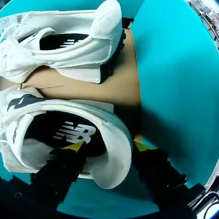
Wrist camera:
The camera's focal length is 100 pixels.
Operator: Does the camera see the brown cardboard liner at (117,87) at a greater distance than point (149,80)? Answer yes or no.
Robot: yes
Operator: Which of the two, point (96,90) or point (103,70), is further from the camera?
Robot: point (96,90)
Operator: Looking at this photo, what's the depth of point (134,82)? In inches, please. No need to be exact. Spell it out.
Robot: seven inches
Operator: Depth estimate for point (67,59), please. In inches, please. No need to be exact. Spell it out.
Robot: three inches
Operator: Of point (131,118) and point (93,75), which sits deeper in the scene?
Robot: point (131,118)
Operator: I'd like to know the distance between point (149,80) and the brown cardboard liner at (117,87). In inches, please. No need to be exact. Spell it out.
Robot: two inches
